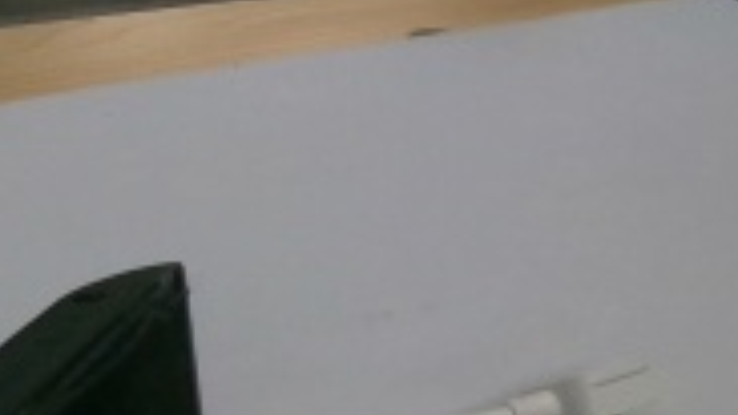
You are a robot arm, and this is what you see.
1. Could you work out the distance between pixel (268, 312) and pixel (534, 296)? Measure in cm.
approximately 10.3 cm
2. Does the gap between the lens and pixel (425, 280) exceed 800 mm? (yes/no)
no
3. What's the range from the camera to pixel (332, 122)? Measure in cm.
approximately 41.7 cm
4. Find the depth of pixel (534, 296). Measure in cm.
approximately 34.1 cm
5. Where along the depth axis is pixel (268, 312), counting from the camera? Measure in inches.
approximately 12.5 in
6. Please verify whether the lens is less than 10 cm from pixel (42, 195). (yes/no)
no
